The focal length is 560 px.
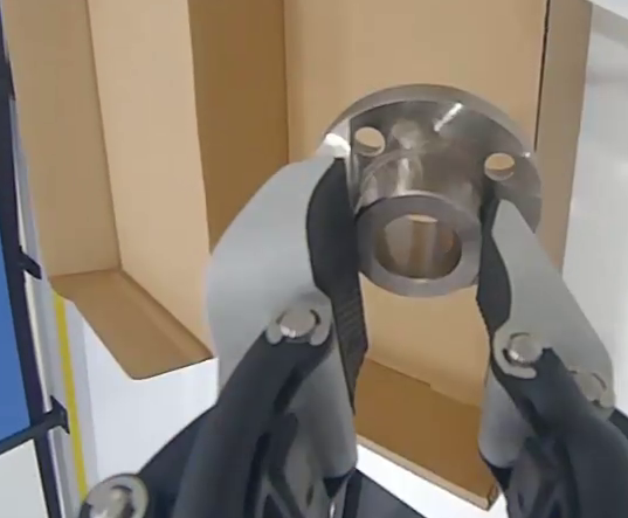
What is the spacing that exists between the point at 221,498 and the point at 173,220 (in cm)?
32.2

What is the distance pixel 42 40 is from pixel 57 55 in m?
0.017

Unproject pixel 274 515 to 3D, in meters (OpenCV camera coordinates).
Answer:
(-0.006, 0.036, 0.082)

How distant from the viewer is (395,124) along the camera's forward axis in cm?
12.8

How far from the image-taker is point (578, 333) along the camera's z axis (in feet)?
0.307

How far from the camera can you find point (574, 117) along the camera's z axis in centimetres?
23.9

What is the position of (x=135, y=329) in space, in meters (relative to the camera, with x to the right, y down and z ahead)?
(-0.122, 0.048, 0.403)

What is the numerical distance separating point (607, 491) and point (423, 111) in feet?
0.281

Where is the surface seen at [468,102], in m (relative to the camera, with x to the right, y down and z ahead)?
(0.035, -0.035, 0.122)

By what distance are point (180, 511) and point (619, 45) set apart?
0.249 m

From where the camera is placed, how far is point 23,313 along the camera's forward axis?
6.942ft

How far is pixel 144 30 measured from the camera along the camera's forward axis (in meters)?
0.351

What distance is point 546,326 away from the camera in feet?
0.309

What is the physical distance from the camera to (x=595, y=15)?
0.752 ft

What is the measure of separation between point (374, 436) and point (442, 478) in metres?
0.047

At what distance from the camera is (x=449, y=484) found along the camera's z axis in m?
0.298

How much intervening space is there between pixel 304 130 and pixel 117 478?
11.89 inches

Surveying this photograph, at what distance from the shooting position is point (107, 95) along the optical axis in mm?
421
